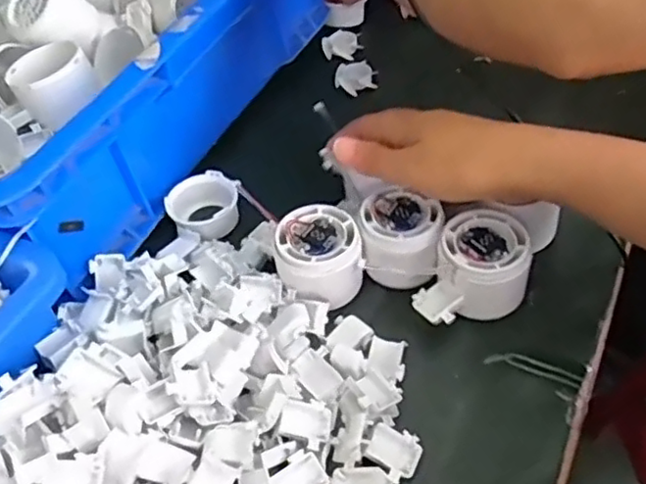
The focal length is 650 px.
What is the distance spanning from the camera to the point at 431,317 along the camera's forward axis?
1.330 ft

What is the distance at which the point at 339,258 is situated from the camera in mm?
418

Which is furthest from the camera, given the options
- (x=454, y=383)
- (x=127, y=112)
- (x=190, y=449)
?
(x=127, y=112)

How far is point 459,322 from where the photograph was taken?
0.43 m

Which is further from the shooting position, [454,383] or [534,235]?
[534,235]

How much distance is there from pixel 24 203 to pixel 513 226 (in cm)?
29.9

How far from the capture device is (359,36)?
0.66 meters

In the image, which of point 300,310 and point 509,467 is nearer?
point 509,467

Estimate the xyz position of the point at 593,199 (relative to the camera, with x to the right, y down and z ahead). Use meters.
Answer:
(0.154, -0.024, 0.366)

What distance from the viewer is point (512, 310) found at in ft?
1.40

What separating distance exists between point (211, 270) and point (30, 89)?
188 millimetres

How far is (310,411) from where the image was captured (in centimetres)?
37.7

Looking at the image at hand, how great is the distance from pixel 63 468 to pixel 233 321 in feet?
0.42

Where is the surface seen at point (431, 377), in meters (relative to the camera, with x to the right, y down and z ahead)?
(0.068, 0.085, 0.403)

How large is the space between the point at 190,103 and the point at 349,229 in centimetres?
17.1

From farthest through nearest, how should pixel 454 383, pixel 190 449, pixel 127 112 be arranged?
pixel 127 112 > pixel 454 383 > pixel 190 449

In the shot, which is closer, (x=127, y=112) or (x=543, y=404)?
(x=543, y=404)

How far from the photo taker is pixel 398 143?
425mm

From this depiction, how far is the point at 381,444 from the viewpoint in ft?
1.21

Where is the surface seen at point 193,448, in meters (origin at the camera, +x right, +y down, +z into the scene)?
(-0.070, 0.111, 0.352)

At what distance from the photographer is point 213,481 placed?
0.34m

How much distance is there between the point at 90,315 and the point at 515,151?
0.925 feet

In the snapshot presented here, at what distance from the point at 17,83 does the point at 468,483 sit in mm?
404
